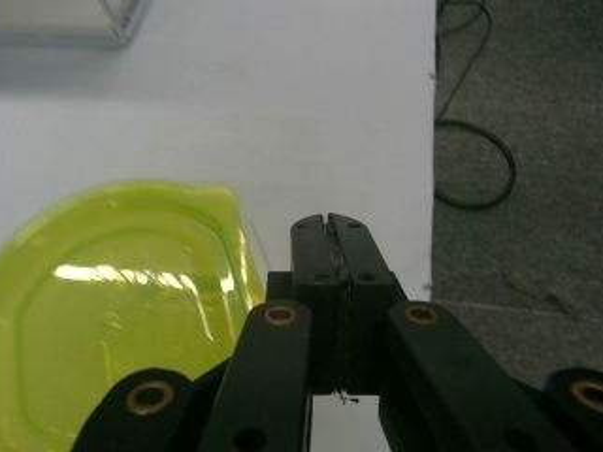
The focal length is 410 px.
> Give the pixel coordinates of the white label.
no white label in this image
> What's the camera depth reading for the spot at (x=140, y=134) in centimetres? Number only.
24.5
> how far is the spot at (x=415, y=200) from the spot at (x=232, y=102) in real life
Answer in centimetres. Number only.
12.3
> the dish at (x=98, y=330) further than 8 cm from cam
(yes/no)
yes
